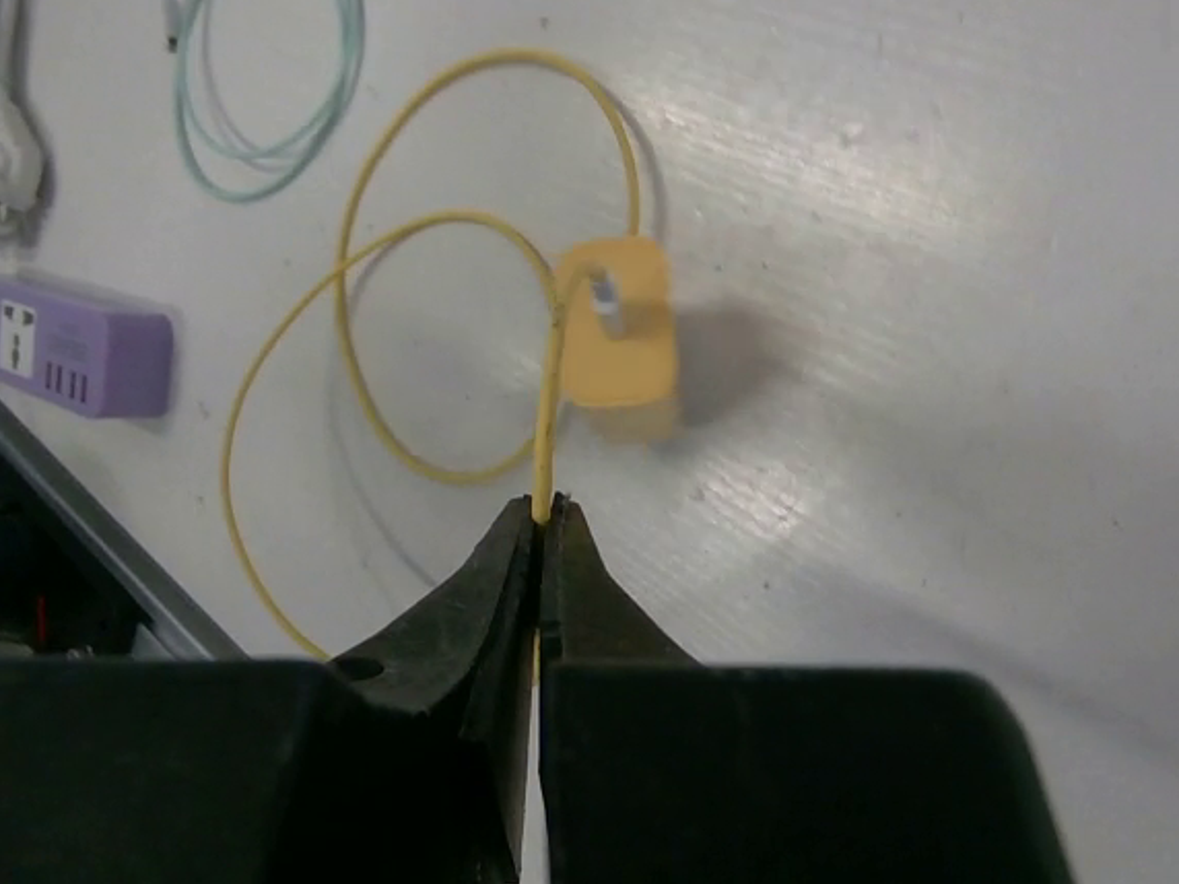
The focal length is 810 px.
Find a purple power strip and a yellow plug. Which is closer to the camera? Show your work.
Purple power strip: pixel (83, 351), depth ~ 35.6 cm
Yellow plug: pixel (623, 376), depth ~ 18.7 cm
Compare the depths: 18.7 < 35.6
Closer to the camera: yellow plug
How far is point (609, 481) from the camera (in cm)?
25.4
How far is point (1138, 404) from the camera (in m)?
0.181
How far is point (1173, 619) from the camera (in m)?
0.180
